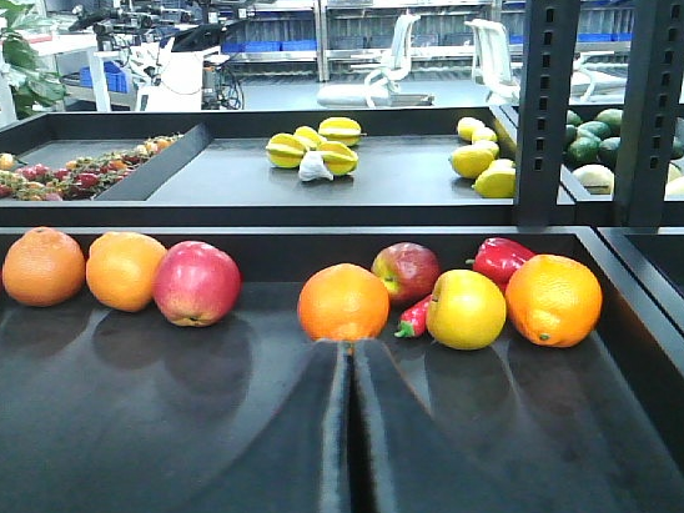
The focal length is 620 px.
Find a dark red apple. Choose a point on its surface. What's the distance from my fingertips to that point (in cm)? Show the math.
Where the fingertips would meet: at (345, 386), depth: about 12.0 cm
Dark red apple: at (196, 281), depth: about 66.3 cm
Forward = object depth - fingertip depth = 66.3 - 12.0 = 54.3 cm
Right of the fingertips: about -15.9 cm
Down from the fingertips: about 2.3 cm
Straight-line distance = sqrt(forward^2 + right^2 + down^2) = sqrt(54.3^2 + (-15.9)^2 + 2.3^2) = 56.6 cm
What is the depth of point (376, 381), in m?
0.098
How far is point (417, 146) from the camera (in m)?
1.432
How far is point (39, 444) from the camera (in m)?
0.524
